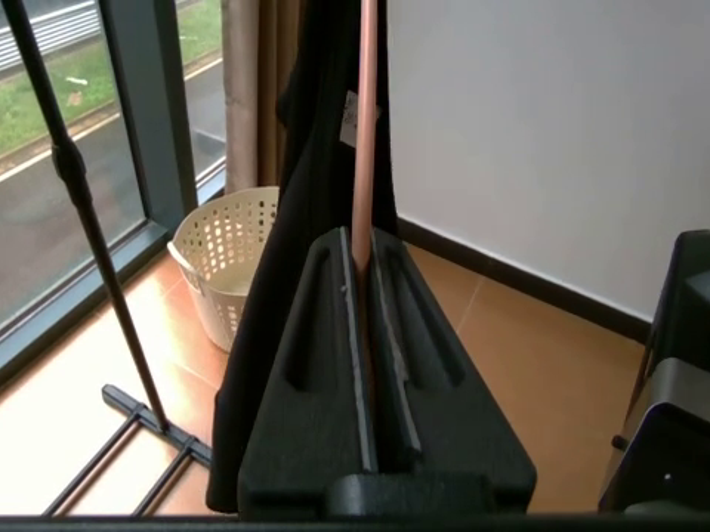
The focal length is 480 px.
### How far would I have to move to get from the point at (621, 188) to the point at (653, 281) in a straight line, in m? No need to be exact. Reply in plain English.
About 0.3 m apart.

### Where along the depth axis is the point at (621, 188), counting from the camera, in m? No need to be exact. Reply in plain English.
The depth is 1.3 m.

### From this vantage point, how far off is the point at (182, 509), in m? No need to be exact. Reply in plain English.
Roughly 1.0 m.

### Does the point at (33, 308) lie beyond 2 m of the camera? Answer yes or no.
No

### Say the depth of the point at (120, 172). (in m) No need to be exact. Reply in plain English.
1.4 m from the camera.

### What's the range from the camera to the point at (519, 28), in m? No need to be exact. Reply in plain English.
Estimated at 1.2 m.

